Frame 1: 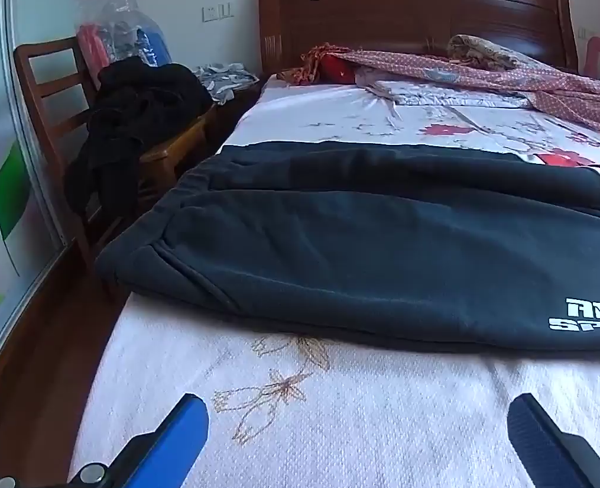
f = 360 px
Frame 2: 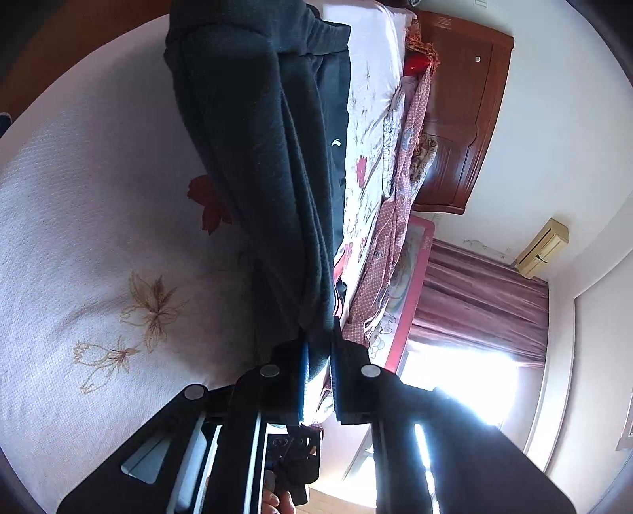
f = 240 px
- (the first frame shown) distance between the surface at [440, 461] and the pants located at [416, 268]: 13.6 centimeters.
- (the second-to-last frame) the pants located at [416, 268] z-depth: 23.9 centimeters.
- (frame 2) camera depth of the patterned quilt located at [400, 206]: 110.3 centimeters.
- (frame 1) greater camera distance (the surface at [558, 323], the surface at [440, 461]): The surface at [558, 323].
